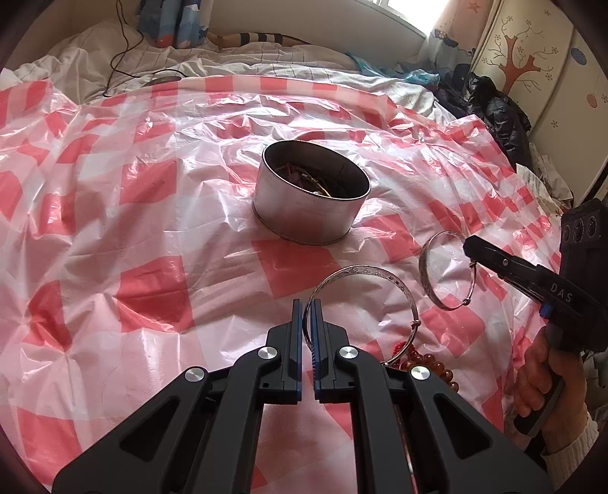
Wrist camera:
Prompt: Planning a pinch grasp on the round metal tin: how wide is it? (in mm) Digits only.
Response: 86

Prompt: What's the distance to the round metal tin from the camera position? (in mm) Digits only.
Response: 173

